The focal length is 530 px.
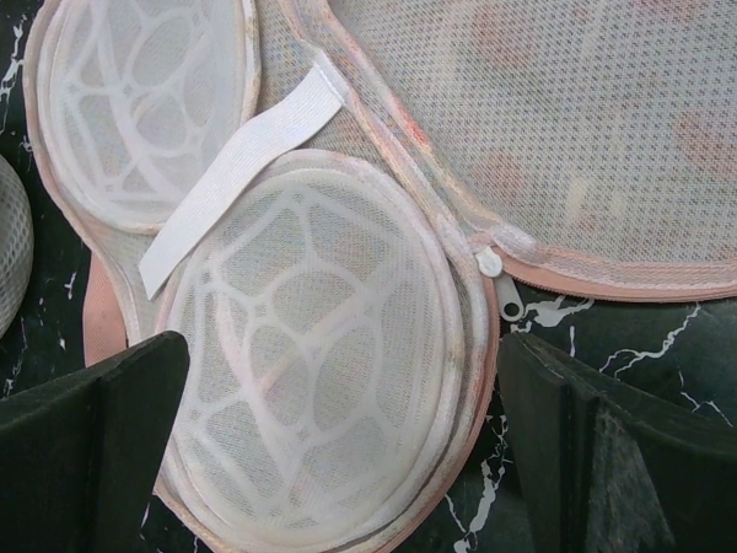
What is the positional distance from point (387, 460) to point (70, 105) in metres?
0.250

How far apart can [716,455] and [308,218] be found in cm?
17.2

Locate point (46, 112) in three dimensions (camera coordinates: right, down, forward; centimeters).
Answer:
(-17.1, -8.7, 28.1)

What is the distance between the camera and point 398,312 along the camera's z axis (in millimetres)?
184

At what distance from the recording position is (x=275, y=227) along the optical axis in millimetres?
224

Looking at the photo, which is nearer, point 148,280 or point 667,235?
point 667,235

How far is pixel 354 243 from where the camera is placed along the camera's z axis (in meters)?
0.203

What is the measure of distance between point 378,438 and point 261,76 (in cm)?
15.4

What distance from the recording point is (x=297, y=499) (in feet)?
0.642

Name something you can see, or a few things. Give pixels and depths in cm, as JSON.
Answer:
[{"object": "white elastic strap", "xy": [236, 171], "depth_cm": 22.2}]

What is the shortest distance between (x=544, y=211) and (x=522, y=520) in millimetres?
105

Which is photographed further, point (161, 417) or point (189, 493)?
point (189, 493)

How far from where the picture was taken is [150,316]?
0.257 meters

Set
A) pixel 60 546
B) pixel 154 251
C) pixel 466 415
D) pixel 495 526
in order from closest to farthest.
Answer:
1. pixel 60 546
2. pixel 466 415
3. pixel 495 526
4. pixel 154 251

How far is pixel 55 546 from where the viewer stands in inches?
3.30

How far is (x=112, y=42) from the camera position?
0.921ft

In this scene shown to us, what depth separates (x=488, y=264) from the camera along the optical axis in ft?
0.578

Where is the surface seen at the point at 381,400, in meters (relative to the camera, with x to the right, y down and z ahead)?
(0.005, 0.044, 0.189)
